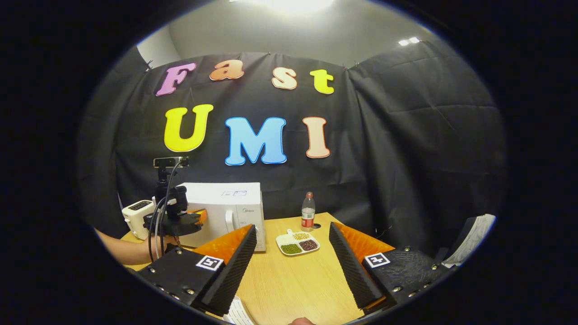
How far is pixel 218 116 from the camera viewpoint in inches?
27.37

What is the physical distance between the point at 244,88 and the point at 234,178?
60.7 cm

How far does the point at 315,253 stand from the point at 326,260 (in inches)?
2.39

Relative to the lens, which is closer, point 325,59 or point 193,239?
point 193,239

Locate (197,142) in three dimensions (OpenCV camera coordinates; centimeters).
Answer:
(-50.3, -14.1, 65.5)

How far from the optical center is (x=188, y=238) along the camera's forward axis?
14.27 inches

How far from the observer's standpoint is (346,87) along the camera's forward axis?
936 millimetres

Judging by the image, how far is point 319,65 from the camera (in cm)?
89.2

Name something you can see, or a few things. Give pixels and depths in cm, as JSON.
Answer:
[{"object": "microwave", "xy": [230, 203], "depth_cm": 39.8}, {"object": "plastic bottle", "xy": [308, 212], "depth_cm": 61.1}]

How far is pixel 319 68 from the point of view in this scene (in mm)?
894

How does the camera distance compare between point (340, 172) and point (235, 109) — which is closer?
point (235, 109)

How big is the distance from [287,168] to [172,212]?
64.8cm

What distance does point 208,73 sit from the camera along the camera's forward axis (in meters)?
0.656

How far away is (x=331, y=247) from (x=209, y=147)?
2.580ft

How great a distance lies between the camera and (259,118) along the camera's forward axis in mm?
767

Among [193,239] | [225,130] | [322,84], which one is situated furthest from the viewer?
[322,84]

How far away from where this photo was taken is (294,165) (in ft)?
2.709

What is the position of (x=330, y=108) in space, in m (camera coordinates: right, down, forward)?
(0.275, -0.446, 0.903)
